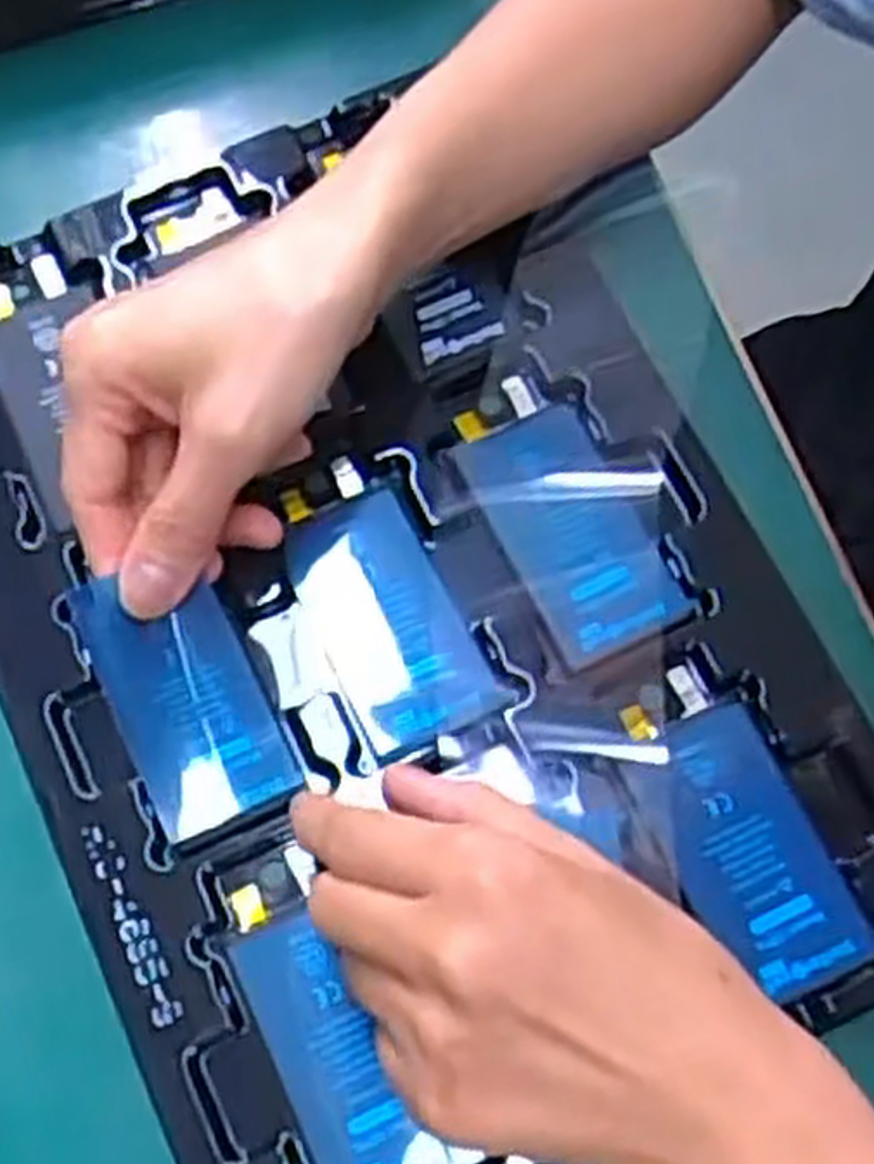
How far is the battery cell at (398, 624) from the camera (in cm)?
40.6
